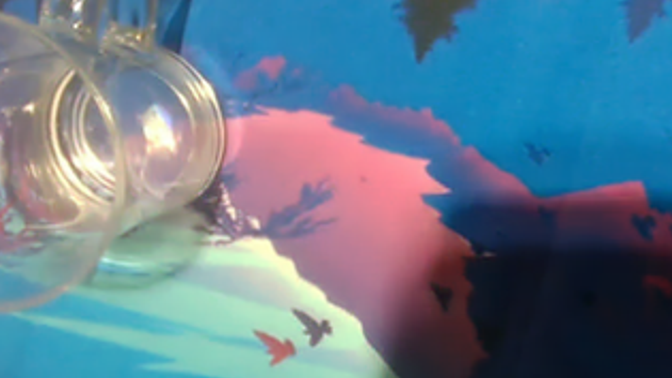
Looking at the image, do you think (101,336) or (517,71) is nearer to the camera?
(517,71)

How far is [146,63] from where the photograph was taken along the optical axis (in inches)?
16.13

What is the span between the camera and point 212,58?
0.425 metres

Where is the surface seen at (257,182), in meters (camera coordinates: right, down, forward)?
(-0.034, -0.003, 0.429)

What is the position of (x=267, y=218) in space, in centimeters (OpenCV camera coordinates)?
(-2.9, 1.3, 43.1)

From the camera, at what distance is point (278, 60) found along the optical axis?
420 mm

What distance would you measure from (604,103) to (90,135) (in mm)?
214

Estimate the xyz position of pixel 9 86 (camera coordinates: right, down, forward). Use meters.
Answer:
(-0.118, -0.037, 0.382)

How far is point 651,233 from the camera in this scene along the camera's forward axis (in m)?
0.401

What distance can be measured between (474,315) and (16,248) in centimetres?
18.6

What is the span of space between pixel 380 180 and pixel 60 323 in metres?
0.160

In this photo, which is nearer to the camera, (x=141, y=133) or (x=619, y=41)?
(x=619, y=41)

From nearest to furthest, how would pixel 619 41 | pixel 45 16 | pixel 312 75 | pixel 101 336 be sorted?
pixel 45 16 < pixel 619 41 < pixel 312 75 < pixel 101 336

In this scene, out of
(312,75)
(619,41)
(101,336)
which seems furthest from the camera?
(101,336)

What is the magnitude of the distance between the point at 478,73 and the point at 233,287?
14.4 cm

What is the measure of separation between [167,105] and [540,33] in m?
0.159

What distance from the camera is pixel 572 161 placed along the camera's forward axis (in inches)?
15.86

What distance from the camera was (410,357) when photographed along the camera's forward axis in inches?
16.89

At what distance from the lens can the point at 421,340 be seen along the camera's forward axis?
427 millimetres

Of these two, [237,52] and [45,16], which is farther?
[237,52]

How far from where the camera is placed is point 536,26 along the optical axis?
0.398 meters

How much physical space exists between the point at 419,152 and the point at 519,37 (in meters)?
0.064

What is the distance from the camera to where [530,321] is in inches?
16.40
